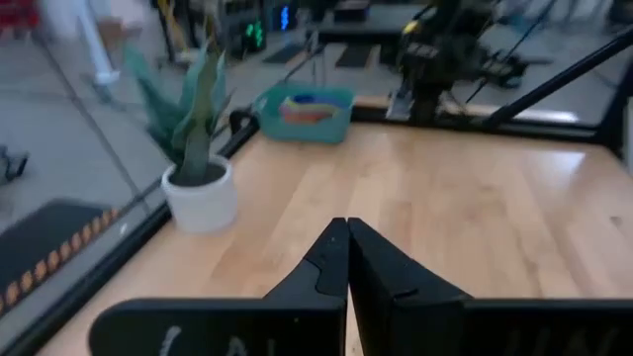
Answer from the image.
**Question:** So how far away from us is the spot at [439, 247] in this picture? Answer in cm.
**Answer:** 42.1

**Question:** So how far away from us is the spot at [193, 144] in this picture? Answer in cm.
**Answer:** 39.1

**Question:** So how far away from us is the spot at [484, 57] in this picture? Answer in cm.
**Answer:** 49.7

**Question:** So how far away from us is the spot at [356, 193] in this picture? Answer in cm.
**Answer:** 52.6

